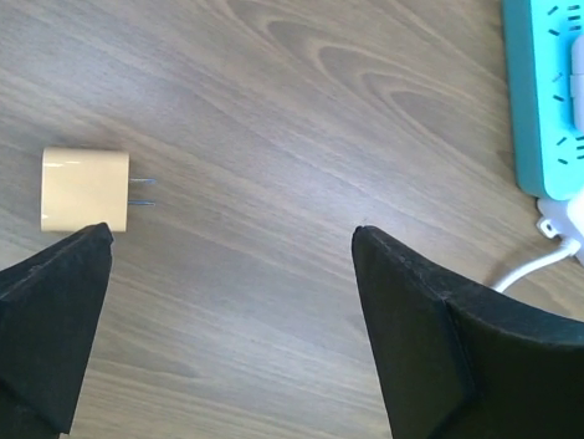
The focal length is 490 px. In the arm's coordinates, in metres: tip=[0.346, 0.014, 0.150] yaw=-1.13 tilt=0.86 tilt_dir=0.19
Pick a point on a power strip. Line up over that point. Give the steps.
Power strip: pixel (549, 6)
Spot straight below the gripper: (175, 194)
Error right in the image: about 0.230 m
Error up in the image: about 0.114 m
Image right, in the arm's axes = (cos(yaw), sin(yaw)) = (cos(-1.13), sin(-1.13)) = (0.427, -0.904)
Image up, in the arm's axes = (-sin(yaw), cos(yaw)) = (0.904, 0.427)
Move = error right * image right + error up * image up = 0.230 * (0.427, -0.904) + 0.114 * (0.904, 0.427) = (0.201, -0.159) m
New position = tip + move = (0.346, 0.014) + (0.201, -0.159) = (0.547, -0.145) m
Length of the move = sqrt(0.201^2 + (-0.159)^2) = 0.256 m
Lined up before the move (within 0.02 m)? 0.256 >= 0.02, so no
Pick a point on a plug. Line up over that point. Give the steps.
Plug: pixel (86, 180)
Spot straight below the gripper: (175, 194)
Error right in the image: about -0.047 m
Error up in the image: about 0.010 m
Image right, in the arm's axes = (cos(yaw), sin(yaw)) = (cos(-1.13), sin(-1.13)) = (0.427, -0.904)
Image up, in the arm's axes = (-sin(yaw), cos(yaw)) = (0.904, 0.427)
Move = error right * image right + error up * image up = -0.047 * (0.427, -0.904) + 0.010 * (0.904, 0.427) = (-0.011, 0.047) m
New position = tip + move = (0.346, 0.014) + (-0.011, 0.047) = (0.335, 0.061) m
Length of the move = sqrt((-0.011)^2 + 0.047^2) = 0.048 m
Lined up before the move (within 0.02 m)? 0.048 >= 0.02, so no
